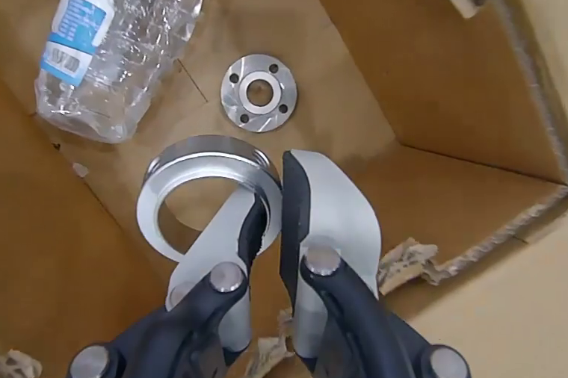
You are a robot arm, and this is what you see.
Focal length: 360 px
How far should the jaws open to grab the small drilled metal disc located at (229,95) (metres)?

approximately 0.058 metres

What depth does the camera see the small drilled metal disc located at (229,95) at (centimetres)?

approximately 27.0 centimetres

